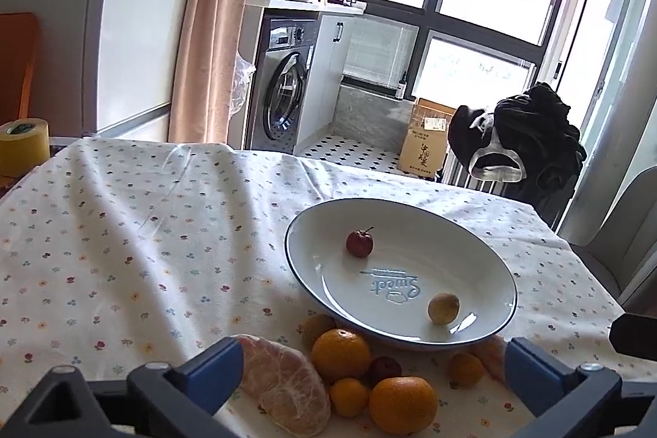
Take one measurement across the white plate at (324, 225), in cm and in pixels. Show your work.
Physical size ≈ 20.6 cm
Edges: (284, 244), (517, 306)
Apparent size = √((517 - 284)² + (306 - 244)²) = 241 px
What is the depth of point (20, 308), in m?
0.242
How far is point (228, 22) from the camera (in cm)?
116.3
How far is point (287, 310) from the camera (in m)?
0.332
